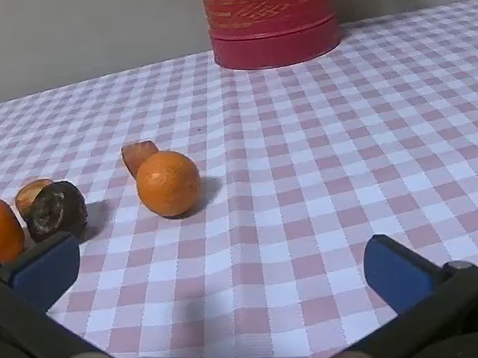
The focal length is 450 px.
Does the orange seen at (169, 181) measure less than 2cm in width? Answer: no
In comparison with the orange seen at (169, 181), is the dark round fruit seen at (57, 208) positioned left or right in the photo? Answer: left
